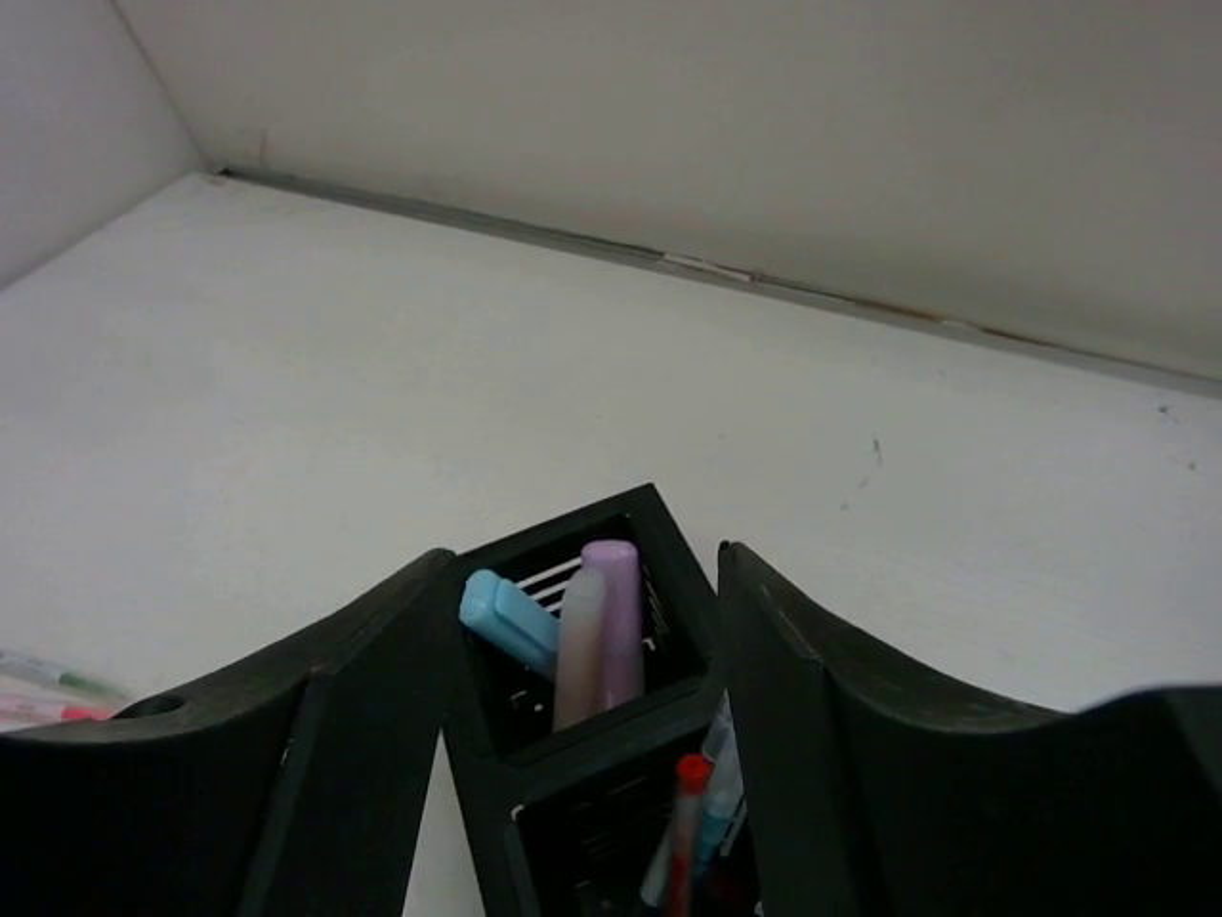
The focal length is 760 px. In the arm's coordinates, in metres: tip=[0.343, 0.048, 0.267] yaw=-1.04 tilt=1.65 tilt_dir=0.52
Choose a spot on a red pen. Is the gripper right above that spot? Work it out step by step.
Red pen: at (694, 768)
Spot straight below the gripper: (666, 902)
Error right in the image ≈ 0.017 m
Error up in the image ≈ 0.007 m
Image right, in the arm's axes = (cos(yaw), sin(yaw)) = (cos(-1.04), sin(-1.04)) = (0.506, -0.862)
Image up, in the arm's axes = (-sin(yaw), cos(yaw)) = (0.862, 0.506)
Move = error right · image right + error up · image up = 0.017 · (0.506, -0.862) + 0.007 · (0.862, 0.506) = (0.015, -0.011) m
New position = tip + move = (0.343, 0.048) + (0.015, -0.011) = (0.358, 0.037) m
Length of the move = √(0.015² + (-0.011)²) = 0.019 m
Lined up (within 0.02 m)? 0.019 < 0.02, so yes
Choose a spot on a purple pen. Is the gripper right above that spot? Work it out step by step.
Purple pen: at (617, 558)
Spot straight below the gripper: (666, 902)
Error right in the image ≈ -0.007 m
Error up in the image ≈ 0.087 m
Image right, in the arm's axes = (cos(yaw), sin(yaw)) = (cos(-1.04), sin(-1.04)) = (0.506, -0.862)
Image up, in the arm's axes = (-sin(yaw), cos(yaw)) = (0.862, 0.506)
Move = error right · image right + error up · image up = -0.007 · (0.506, -0.862) + 0.087 · (0.862, 0.506) = (0.071, 0.050) m
New position = tip + move = (0.343, 0.048) + (0.071, 0.050) = (0.414, 0.098) m
Length of the move = √(0.071² + 0.050²) = 0.087 m
Lined up (within 0.02 m)? 0.087 ≥ 0.02, so no
